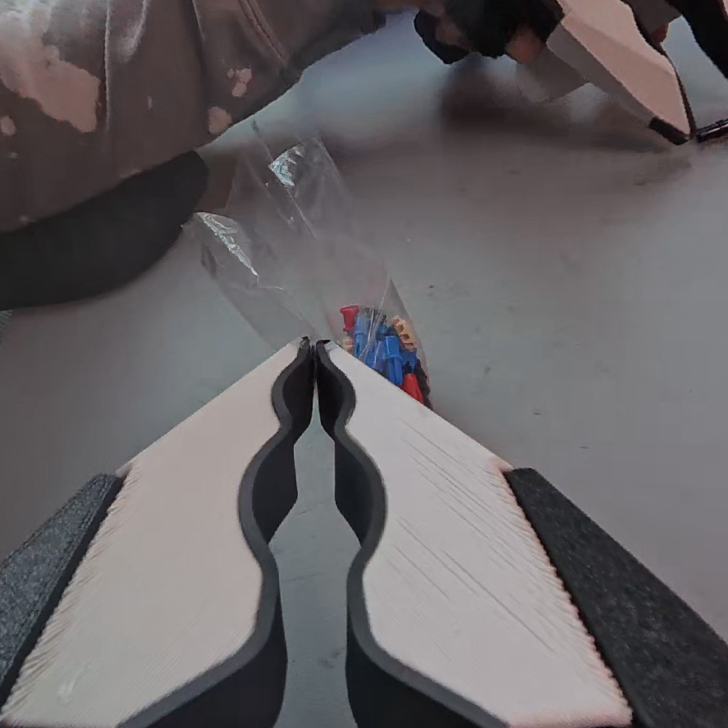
Point column 695, row 266 or point column 287, row 224: which one is nearer the camera? -> point column 287, row 224
I'd like the distance from the camera to point column 260, row 350. Use centimetres. Digits only. -> 27.6
For the log: distance between point column 328, row 185 and point column 48, row 158? Use centimetres. Digits only. -> 24.1
Estimate, in the real 3D scene, the distance from point column 260, row 350 to point column 695, row 266. Use centimetres. Digits only. -> 16.2
Can you tell how far point column 48, row 158 is from the camera? Use centimetres. Digits only. -> 35.4
What's the 3D distance point column 258, row 358 to point column 287, row 224? Use centimetres. Digits only. -> 11.4
In this image, which is closer: point column 258, row 358 or point column 328, row 185? -> point column 328, row 185
